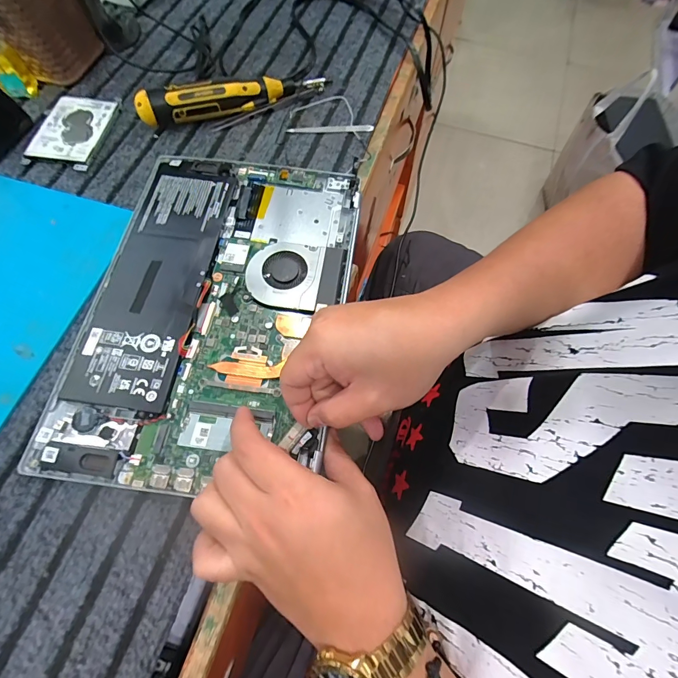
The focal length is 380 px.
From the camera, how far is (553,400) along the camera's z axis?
269mm

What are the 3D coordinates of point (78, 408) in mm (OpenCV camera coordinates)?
(-206, 55, 311)

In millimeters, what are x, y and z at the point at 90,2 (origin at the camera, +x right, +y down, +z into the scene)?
(-303, -411, 471)

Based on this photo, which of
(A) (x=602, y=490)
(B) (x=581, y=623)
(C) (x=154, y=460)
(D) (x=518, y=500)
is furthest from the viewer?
(C) (x=154, y=460)

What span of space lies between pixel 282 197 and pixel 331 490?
29.3cm

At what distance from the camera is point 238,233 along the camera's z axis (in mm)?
378

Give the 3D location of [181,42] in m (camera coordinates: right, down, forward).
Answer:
(-0.207, -0.391, 0.506)

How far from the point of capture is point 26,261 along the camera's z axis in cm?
37.0

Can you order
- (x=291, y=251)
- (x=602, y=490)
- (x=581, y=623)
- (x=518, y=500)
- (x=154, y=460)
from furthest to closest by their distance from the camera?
1. (x=291, y=251)
2. (x=154, y=460)
3. (x=518, y=500)
4. (x=602, y=490)
5. (x=581, y=623)

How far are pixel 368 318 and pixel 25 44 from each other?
511 mm

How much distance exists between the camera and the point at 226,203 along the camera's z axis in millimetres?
390

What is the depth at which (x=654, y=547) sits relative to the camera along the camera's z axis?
0.19m

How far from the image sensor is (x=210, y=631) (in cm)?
26.9

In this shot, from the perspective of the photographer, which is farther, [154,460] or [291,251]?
[291,251]

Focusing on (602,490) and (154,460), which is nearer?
(602,490)

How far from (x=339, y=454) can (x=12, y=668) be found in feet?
0.81

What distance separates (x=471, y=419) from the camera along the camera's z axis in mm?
335

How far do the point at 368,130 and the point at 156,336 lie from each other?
0.33 m

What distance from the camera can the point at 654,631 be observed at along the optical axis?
0.17 meters

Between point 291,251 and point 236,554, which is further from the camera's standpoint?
point 291,251

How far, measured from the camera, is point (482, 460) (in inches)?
12.14

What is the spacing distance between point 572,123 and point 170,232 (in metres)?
1.77

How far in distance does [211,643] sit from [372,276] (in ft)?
1.74
